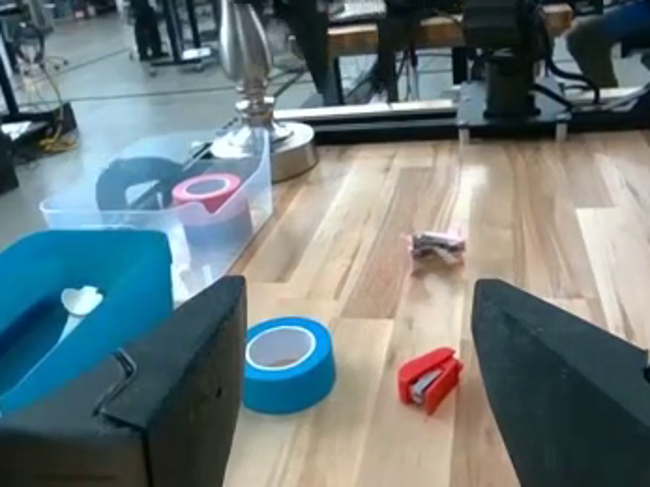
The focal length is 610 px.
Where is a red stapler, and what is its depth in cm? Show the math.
Position in the image: (429, 373)
Opposite edges: (405, 404), (450, 349)
Span in pixels = √((450 - 405)² + (404 - 349)²) = 71 px
Real span ≈ 4.2 cm
Depth = focal length × real span / span in pixels = 610 × 4.2 / 71 = 36.1 cm
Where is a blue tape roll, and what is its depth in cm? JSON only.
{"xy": [289, 343], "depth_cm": 37.9}
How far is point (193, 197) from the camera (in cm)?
54.2
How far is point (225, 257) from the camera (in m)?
0.534
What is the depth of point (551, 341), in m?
0.079
